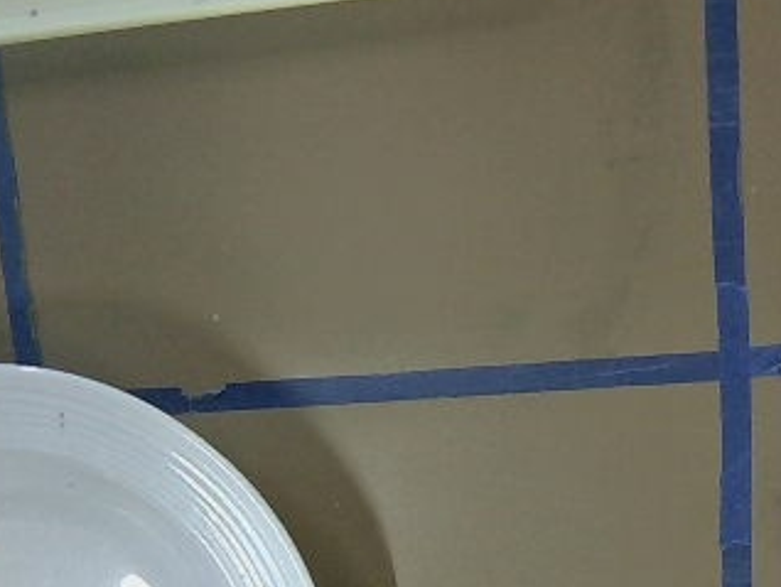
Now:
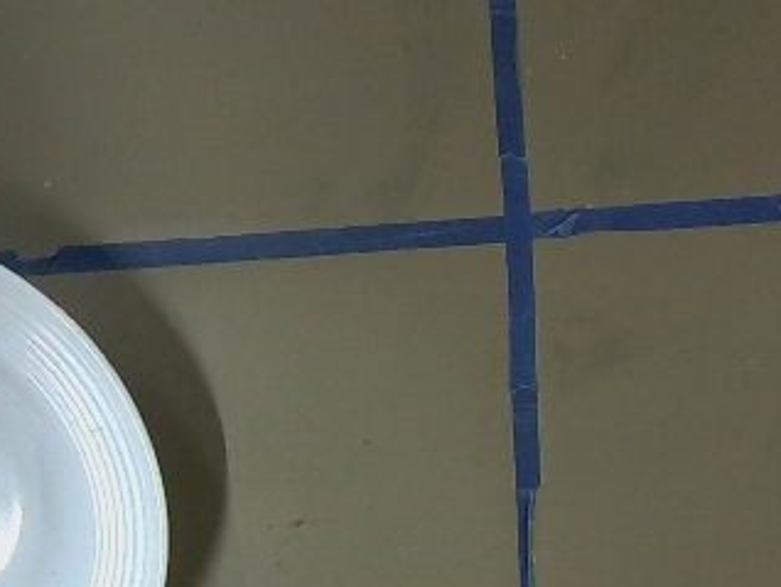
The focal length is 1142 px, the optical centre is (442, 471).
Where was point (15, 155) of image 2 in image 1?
[182, 287]
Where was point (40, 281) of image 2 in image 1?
[203, 423]
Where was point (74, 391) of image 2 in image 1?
[241, 549]
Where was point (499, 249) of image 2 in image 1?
[713, 388]
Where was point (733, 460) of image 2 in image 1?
out of view
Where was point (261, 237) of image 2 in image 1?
[443, 374]
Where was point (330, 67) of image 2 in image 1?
[524, 189]
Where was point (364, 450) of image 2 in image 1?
out of view
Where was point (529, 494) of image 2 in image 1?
out of view
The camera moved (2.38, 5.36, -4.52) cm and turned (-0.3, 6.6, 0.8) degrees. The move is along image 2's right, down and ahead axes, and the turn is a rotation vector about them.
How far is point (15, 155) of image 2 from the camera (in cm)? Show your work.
In image 1: (182, 287)
Lens distortion: small
Without the rotation = (182, 287) rotated by (0.3, -6.6, -0.8) degrees = (36, 279)
Disparity in y = 279 - 155 = 124 px
Pixels from centre = 279 - 471 = -192 px
Depth = (focal length × move down - pixels from centre × move ahead) / disparity = (1142 × 5.36 - (-192) × (-4.52)) / 124 = (6121.12 - 867.84) / 124 = 5253.28 / 124 = 42.4 cm
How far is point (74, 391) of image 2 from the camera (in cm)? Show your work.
In image 1: (241, 549)
Lens distortion: small
Without the rotation = (241, 549) rotated by (0.3, -6.6, -0.8) degrees = (103, 549)
Disparity in y = 549 - 391 = 158 px
Pixels from centre = 549 - 471 = 78 px
Depth = (focal length × move down - pixels from centre × move ahead) / disparity = (1142 × 5.36 - 78 × (-4.52)) / 158 = (6121.12 - (-352.56)) / 158 = 6473.68 / 158 = 41.0 cm
